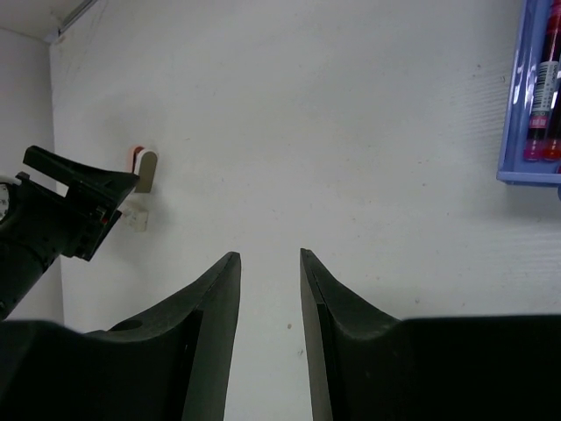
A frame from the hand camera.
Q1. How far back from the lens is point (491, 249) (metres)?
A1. 0.240 m.

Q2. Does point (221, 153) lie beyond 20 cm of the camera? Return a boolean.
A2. True

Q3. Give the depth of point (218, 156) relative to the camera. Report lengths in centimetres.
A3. 39.7 cm.

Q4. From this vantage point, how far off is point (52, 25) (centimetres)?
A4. 66.4 cm.

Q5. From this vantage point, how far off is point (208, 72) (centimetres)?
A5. 40.5 cm.

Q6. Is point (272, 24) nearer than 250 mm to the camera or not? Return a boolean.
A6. False

